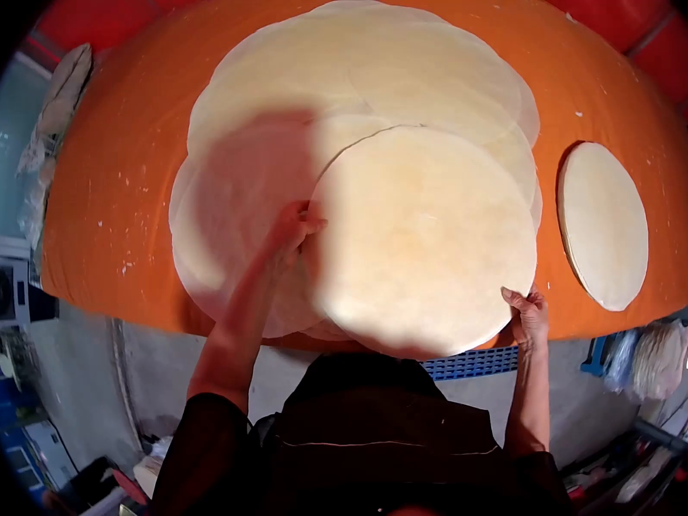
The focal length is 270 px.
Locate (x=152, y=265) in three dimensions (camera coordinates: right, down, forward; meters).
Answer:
(-0.397, 0.014, 0.439)

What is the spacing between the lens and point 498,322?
0.371 metres

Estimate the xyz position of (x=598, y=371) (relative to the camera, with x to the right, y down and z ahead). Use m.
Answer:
(1.622, 0.736, 0.967)

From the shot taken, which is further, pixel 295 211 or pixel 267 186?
pixel 267 186

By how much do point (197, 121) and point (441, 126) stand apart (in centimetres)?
50.6

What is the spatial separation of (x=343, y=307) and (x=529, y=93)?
631 mm

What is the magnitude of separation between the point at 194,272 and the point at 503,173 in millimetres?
588

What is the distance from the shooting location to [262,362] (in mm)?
1215

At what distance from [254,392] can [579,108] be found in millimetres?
1870

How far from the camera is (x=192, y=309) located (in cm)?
42.1

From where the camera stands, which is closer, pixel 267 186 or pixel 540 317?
pixel 540 317

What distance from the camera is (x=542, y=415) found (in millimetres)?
262

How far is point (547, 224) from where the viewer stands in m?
0.403

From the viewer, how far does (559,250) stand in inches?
15.67

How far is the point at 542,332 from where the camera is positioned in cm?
30.3

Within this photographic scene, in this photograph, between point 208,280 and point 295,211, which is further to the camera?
point 208,280

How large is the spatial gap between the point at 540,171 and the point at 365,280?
41.6cm

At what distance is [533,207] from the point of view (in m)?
0.392

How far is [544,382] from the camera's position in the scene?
0.285m

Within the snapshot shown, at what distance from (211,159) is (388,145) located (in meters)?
0.333

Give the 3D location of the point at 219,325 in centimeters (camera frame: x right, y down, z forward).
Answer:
(-15.9, 8.5, 30.2)
